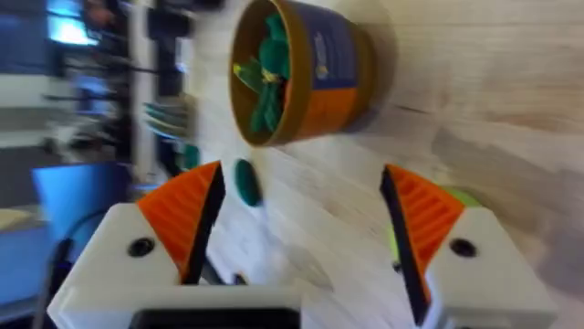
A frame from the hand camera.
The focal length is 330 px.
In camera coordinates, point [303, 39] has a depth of 26.4 centimeters.
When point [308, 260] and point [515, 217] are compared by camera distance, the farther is point [308, 260].
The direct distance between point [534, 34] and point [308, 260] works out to 35.1 centimeters.
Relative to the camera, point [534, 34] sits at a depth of 20.8 centimeters.
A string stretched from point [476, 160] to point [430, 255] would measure 17.0 centimeters.
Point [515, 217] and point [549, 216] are 2.1 centimeters apart.
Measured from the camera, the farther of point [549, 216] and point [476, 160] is point [476, 160].
